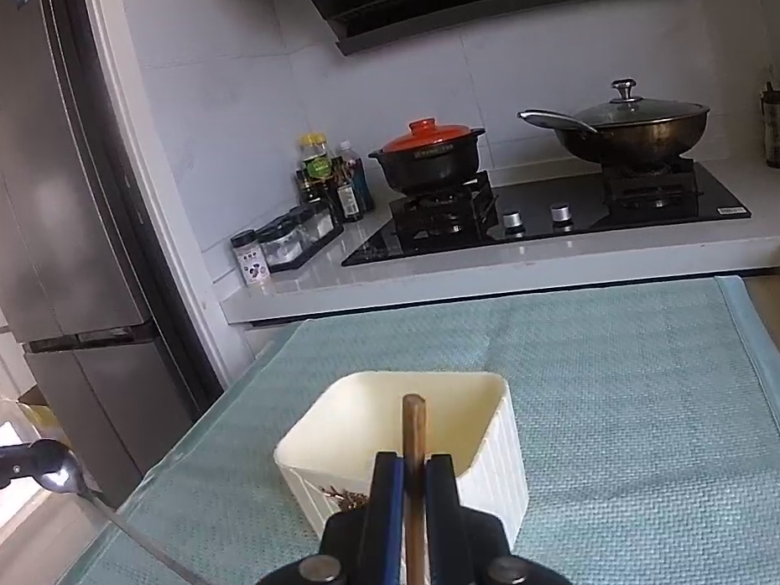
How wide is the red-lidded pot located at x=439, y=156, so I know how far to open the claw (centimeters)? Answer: around 20.3 centimeters
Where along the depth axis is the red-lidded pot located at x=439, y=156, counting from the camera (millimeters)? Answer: around 985 millimeters
